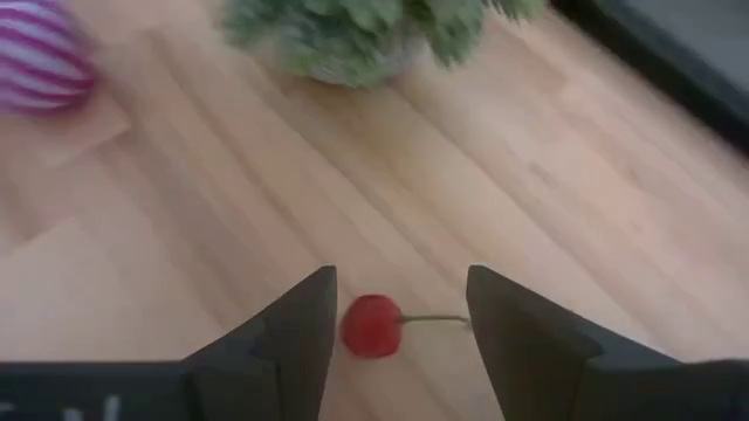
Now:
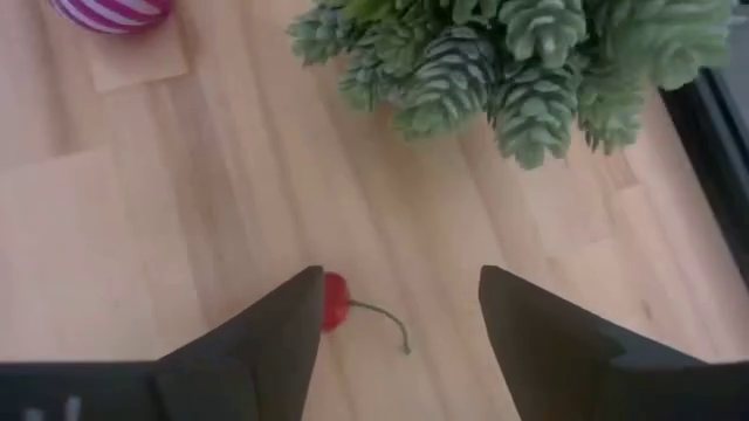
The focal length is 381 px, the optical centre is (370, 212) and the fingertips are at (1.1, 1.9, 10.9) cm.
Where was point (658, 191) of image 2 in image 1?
[588, 80]
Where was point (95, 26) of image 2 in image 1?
[29, 103]
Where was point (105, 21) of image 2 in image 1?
[37, 94]
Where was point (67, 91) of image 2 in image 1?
[18, 180]
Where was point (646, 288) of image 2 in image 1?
[623, 157]
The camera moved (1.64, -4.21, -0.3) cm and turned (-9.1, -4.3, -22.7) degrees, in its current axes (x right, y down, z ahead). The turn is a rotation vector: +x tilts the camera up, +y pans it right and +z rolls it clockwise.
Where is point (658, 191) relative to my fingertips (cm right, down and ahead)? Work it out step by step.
In image 1: (588, 80)
Lens distortion: small
With the camera's turn undone = (588, 80) rotated by (9.1, 4.3, 22.7) degrees = (691, 114)
Disparity in y = 114 − 191 = -77 px
Pixels from centre = 114 − 212 = -98 px
Depth = (focal length × move down − pixels from centre × move ahead) / disparity = (381 × (-4.21) − (-98) × (-0.3)) / (-77) = (-1604.01 − 29.4) / (-77) = -1633.41 / (-77) = 21.2 cm
Right of the camera ≈ 16.2 cm
Down from the camera ≈ -1.2 cm
From the fingertips = (right, down, depth) − fingertips = (16.2, -1.2, 21.2) − (1.1, 1.9, 10.9) = (15.1, -3.1, 10.3) cm
Between the fingers? no
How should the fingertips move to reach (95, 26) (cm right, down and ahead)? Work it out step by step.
In image 1: (29, 103)
Lens distortion: small
With the camera's turn undone = (29, 103) rotated by (9.1, 4.3, 22.7) degrees = (131, -81)
Disparity in y = -81 − 26 = -107 px
Pixels from centre = -81 − 212 = -293 px
Depth = (focal length × move down − pixels from centre × move ahead) / disparity = (381 × (-4.21) − (-293) × (-0.3)) / (-107) = (-1604.01 − 87.9) / (-107) = -1691.91 / (-107) = 15.8 cm
Right of the camera ≈ -11.6 cm
Down from the camera ≈ -7.8 cm
From the fingertips = (right, down, depth) − fingertips = (-11.6, -7.8, 15.8) − (1.1, 1.9, 10.9) = (-12.7, -9.7, 4.9) cm
Between the fingers? no
